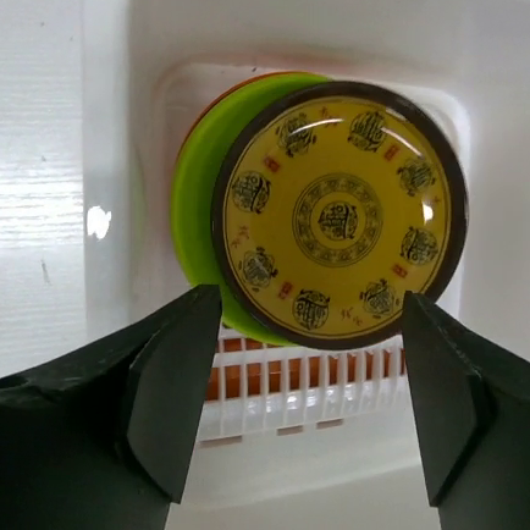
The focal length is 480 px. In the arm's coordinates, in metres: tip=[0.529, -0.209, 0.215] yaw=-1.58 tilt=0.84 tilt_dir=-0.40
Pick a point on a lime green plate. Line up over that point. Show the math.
Lime green plate: pixel (197, 228)
Spot straight below the gripper: (229, 250)
Offset right in the picture: about -0.016 m
Offset up in the picture: about 0.013 m
Picture right, in the arm's axes = (cos(yaw), sin(yaw)) = (cos(-1.58), sin(-1.58)) = (-0.009, -1.000)
Picture up, in the arm's axes = (-sin(yaw), cos(yaw)) = (1.000, -0.009)
Move = offset right * picture right + offset up * picture up = -0.016 * (-0.009, -1.000) + 0.013 * (1.000, -0.009) = (0.013, 0.016) m
Goal = tip + move = (0.529, -0.209) + (0.013, 0.016) = (0.542, -0.193) m
Length of the move = sqrt(0.013^2 + 0.016^2) = 0.021 m
Lined up to begin with (within 0.02 m)? 0.021 >= 0.02, so no
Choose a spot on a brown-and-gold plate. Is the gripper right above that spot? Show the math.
Brown-and-gold plate: pixel (340, 219)
Spot straight below the gripper: (229, 250)
Offset right in the picture: about 0.067 m
Offset up in the picture: about 0.016 m
Picture right, in the arm's axes = (cos(yaw), sin(yaw)) = (cos(-1.58), sin(-1.58)) = (-0.009, -1.000)
Picture up, in the arm's axes = (-sin(yaw), cos(yaw)) = (1.000, -0.009)
Move = offset right * picture right + offset up * picture up = 0.067 * (-0.009, -1.000) + 0.016 * (1.000, -0.009) = (0.015, -0.067) m
Goal = tip + move = (0.529, -0.209) + (0.015, -0.067) = (0.544, -0.276) m
Length of the move = sqrt(0.015^2 + (-0.067)^2) = 0.069 m
Lined up (within 0.02 m)? 0.069 >= 0.02, so no
